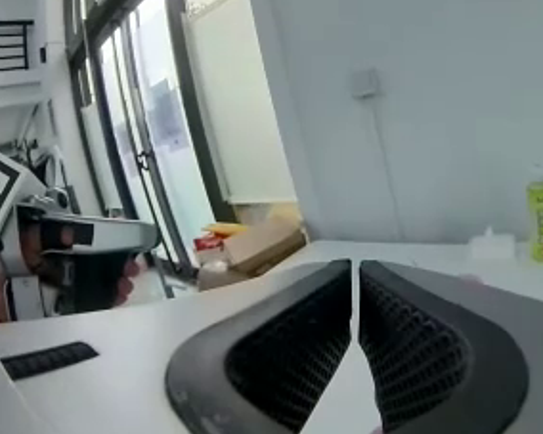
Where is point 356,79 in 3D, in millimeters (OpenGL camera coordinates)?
(239, 398, -756)

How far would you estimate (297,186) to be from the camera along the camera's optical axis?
105.4cm

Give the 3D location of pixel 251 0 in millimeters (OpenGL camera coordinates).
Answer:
(-115, 743, -856)

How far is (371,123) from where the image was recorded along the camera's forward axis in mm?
791

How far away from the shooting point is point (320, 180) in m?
1.00

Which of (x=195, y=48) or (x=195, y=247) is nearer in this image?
(x=195, y=247)

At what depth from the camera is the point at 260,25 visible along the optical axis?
2.862 feet

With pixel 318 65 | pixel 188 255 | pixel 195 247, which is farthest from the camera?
pixel 188 255

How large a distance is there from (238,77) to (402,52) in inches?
39.78

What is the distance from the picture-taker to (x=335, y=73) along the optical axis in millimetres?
794

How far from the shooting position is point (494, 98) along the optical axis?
53.9 cm

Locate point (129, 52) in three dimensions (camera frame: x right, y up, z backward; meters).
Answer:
(-1.187, 1.175, -2.022)

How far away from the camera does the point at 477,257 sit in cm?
53.9

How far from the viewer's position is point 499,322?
0.200ft

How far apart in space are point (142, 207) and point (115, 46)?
1397mm

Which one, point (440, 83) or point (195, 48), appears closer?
point (440, 83)

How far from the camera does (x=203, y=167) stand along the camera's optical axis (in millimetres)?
1827

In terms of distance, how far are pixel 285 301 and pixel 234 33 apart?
5.233 ft

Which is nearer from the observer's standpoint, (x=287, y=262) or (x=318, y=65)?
(x=318, y=65)

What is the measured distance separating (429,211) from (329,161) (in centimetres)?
36.0

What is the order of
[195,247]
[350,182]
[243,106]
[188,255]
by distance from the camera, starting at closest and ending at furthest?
1. [350,182]
2. [195,247]
3. [243,106]
4. [188,255]

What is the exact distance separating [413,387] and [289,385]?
0.124ft

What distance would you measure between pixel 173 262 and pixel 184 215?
604 millimetres
